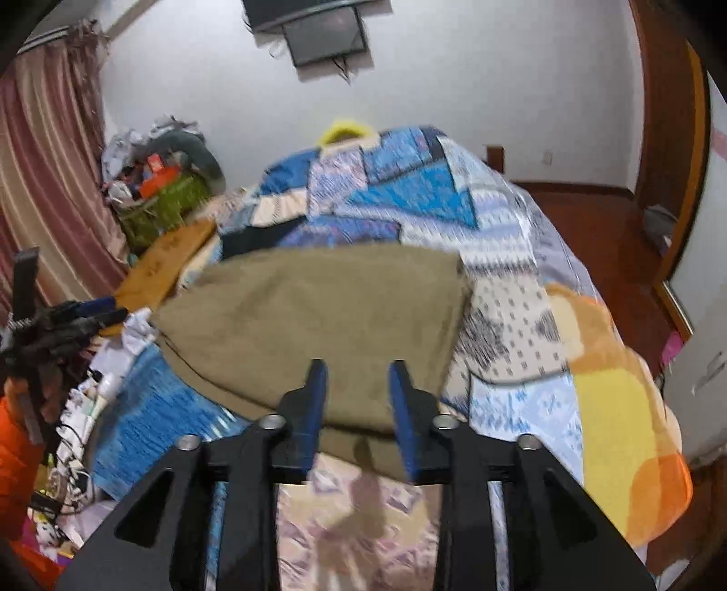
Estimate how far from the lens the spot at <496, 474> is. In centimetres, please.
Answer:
Its depth is about 6.3 centimetres.
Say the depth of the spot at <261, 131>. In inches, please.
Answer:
55.2 inches.
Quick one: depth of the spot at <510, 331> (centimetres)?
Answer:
Estimated at 30.5 centimetres.
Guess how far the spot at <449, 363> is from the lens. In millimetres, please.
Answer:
248 millimetres from the camera.
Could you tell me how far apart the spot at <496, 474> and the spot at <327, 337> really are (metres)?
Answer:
They're about 0.201 metres apart.
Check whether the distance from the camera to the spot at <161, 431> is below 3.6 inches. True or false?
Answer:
false
